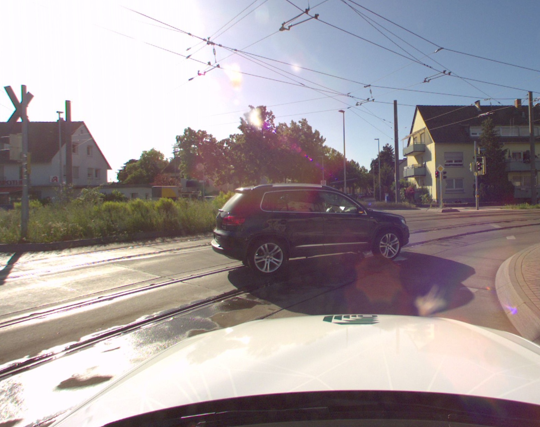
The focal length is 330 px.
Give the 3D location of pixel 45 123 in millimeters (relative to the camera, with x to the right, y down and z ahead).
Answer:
(-25785, -10835, 46124)

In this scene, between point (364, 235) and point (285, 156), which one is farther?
point (285, 156)

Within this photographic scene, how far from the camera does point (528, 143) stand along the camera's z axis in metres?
30.2

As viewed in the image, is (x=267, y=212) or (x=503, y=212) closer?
(x=267, y=212)

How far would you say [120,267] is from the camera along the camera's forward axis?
7.96 m

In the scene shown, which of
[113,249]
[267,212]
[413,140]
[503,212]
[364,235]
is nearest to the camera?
[267,212]

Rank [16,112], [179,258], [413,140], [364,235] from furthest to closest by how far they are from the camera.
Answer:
1. [413,140]
2. [16,112]
3. [179,258]
4. [364,235]

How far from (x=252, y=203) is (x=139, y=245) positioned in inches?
230

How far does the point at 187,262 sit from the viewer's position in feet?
25.8

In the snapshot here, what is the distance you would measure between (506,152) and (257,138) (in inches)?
1164

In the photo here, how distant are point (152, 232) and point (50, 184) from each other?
3474 cm

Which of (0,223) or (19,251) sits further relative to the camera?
(0,223)

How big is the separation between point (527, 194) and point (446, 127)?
10.9m

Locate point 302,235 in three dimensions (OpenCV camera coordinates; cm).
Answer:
(68, 42, 645)

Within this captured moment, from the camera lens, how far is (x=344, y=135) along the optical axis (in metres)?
29.0

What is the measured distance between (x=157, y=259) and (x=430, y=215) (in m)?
13.6

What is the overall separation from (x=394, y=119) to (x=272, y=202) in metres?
26.8

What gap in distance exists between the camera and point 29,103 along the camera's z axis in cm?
1175

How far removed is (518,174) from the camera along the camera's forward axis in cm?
3057

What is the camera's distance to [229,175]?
205ft

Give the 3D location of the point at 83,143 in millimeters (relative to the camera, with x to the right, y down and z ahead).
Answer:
(-21812, -8573, 46345)

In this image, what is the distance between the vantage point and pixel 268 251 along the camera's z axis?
6.32 m

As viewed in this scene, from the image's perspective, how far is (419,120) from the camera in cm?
3670
